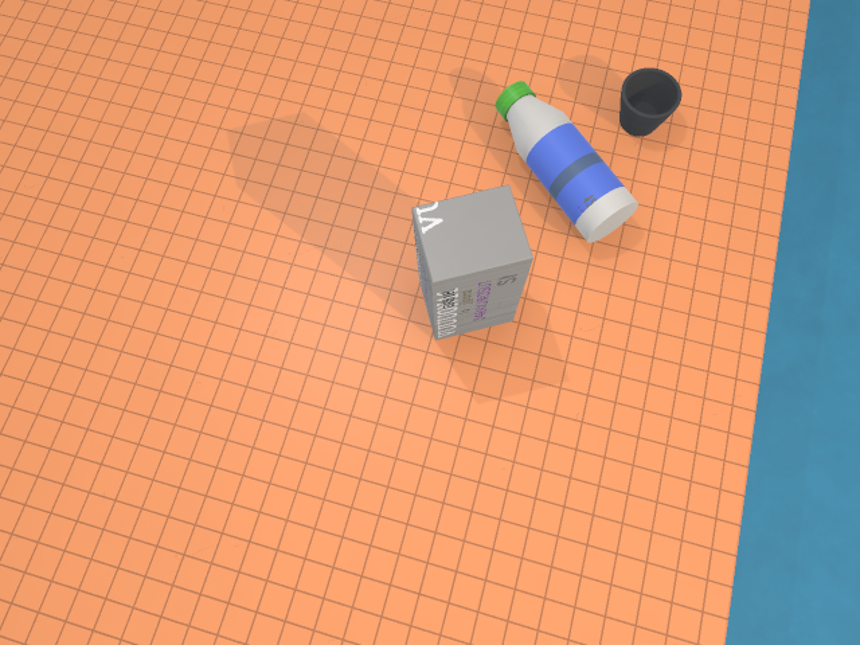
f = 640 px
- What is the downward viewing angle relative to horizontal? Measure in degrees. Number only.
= 72
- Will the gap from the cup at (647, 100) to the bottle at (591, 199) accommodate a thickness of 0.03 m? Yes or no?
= Yes
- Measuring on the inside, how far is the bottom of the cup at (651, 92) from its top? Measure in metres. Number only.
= 0.03
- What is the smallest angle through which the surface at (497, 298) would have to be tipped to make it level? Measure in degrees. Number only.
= 90
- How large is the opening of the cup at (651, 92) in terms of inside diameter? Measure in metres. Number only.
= 0.04
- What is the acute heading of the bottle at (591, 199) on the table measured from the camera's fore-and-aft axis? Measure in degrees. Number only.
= 28
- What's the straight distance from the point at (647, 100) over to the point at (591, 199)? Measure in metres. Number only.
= 0.13
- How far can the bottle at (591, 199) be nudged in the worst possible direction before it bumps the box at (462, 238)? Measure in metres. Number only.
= 0.06
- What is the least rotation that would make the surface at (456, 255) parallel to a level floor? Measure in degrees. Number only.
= 0
